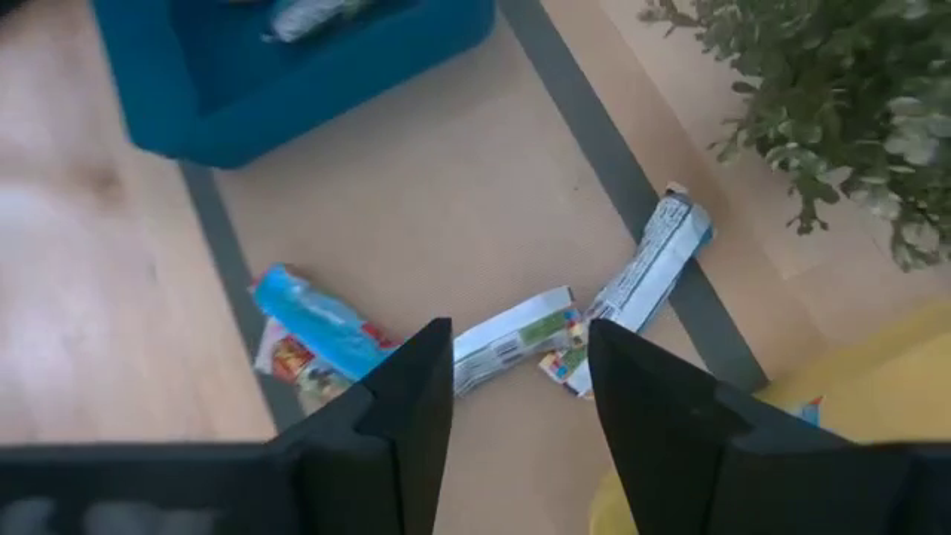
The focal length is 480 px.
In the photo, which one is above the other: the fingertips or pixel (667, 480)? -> In the photo, the fingertips are above pixel (667, 480).
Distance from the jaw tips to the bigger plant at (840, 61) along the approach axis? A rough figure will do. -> It's 6 cm.
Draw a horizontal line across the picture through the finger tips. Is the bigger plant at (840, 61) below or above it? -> In the picture, the bigger plant at (840, 61) is above the finger tips.
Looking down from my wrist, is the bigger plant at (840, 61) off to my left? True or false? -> False.
